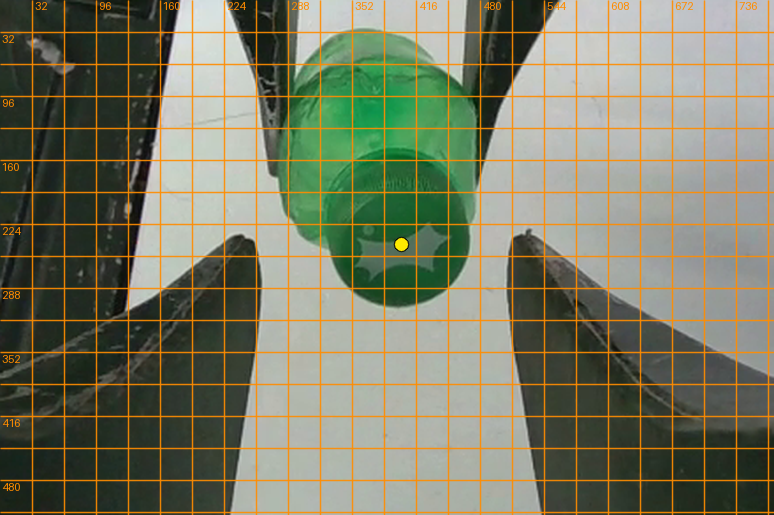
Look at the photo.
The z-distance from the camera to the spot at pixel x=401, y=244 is sixteen centimetres.
